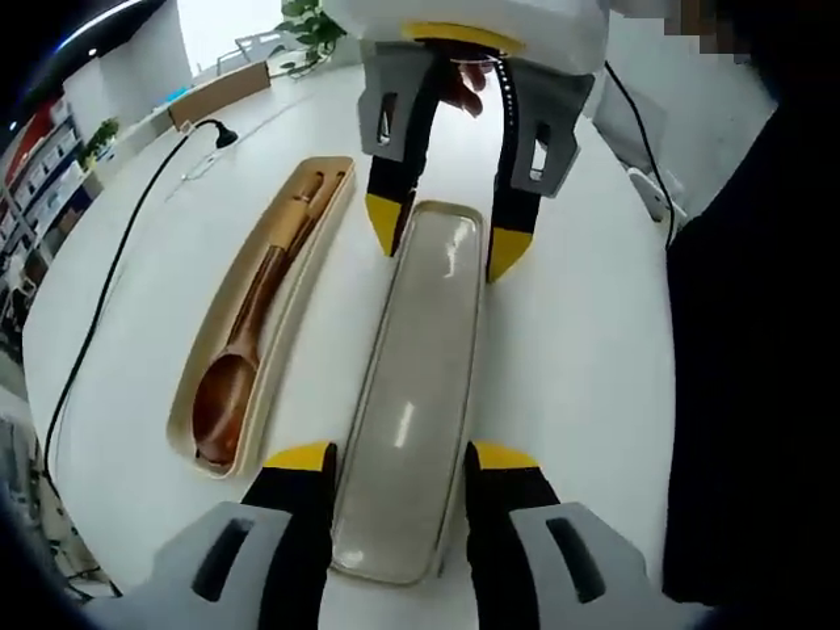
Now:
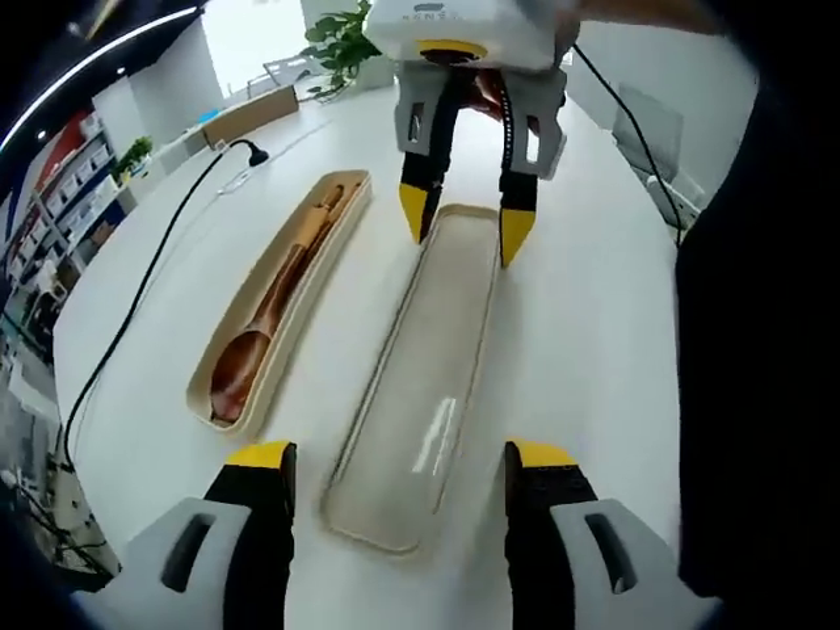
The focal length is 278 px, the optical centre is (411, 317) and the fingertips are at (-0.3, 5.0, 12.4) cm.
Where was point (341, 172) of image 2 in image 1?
[321, 158]
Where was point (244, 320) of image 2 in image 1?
[220, 341]
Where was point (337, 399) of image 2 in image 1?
[327, 429]
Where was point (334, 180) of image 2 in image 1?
[312, 167]
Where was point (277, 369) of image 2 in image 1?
[268, 394]
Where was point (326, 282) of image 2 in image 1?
[311, 290]
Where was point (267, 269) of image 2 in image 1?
[240, 277]
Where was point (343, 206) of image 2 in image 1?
[326, 199]
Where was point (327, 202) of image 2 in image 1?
[305, 194]
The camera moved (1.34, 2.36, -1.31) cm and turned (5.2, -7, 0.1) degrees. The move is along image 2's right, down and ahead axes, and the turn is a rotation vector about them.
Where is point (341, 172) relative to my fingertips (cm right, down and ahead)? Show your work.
In image 1: (321, 158)
Lens distortion: too large to triangulate
Depth ≈ 23.9 cm
Right of the camera ≈ -6.7 cm
Down from the camera ≈ -14.1 cm
Offset = (right, down, depth) − fingertips = (-6.7, -14.1, 23.9) − (-0.3, 5.0, 12.4) = (-6.4, -19.1, 11.5) cm
Would the fingertips close on that exact spot? no
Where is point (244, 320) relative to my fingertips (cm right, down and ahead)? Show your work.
In image 1: (220, 341)
Lens distortion: too large to triangulate
Depth ≈ 16.1 cm
Right of the camera ≈ -11.0 cm
Down from the camera ≈ 0.2 cm
Offset = (right, down, depth) − fingertips = (-11.0, 0.2, 16.1) − (-0.3, 5.0, 12.4) = (-10.7, -4.8, 3.7) cm
Would the fingertips close on that exact spot? no
